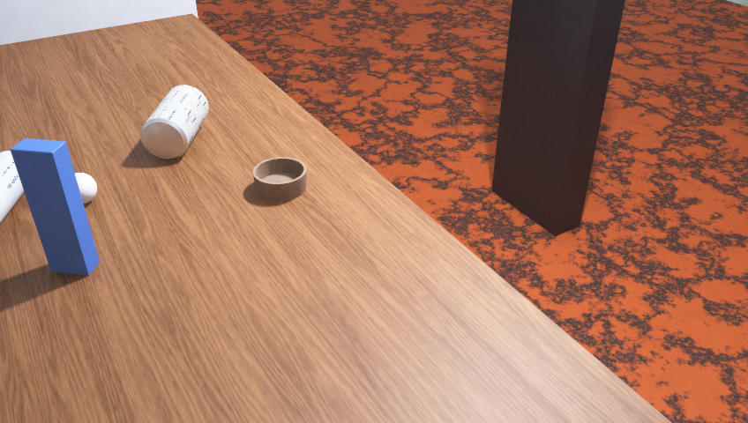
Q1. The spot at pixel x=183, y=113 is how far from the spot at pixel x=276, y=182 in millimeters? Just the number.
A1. 205

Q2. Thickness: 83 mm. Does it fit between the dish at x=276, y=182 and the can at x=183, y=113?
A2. yes

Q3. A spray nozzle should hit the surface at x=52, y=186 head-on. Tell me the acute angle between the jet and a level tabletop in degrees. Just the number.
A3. 0

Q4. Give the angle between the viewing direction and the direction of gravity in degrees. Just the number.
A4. 56

